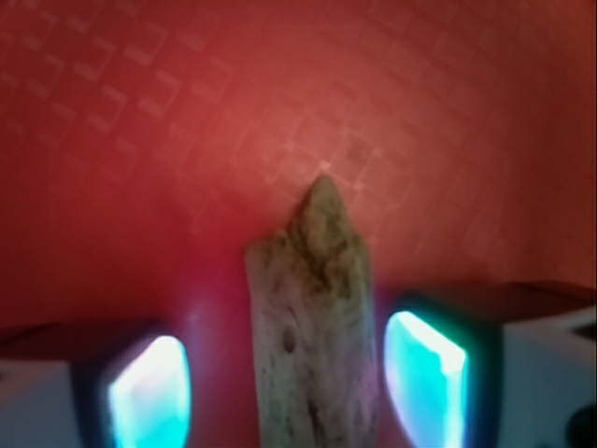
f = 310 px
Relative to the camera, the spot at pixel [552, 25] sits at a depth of 72 millimetres.
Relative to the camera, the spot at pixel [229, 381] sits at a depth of 69 millimetres.
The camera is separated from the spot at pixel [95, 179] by 66 millimetres.
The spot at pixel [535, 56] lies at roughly 72 millimetres from the camera.
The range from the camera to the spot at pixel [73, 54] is 64 millimetres.
